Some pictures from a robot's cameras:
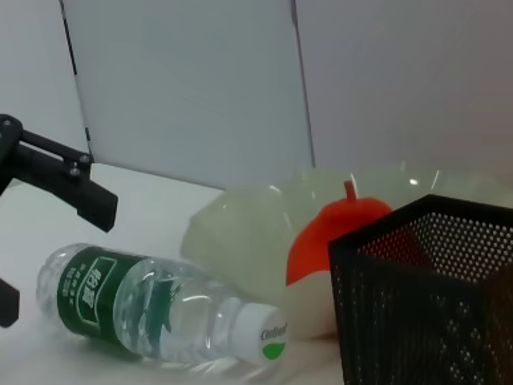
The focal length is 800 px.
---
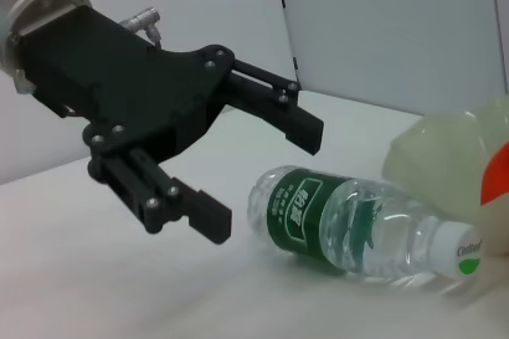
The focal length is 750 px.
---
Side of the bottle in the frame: right.
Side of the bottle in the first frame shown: left.
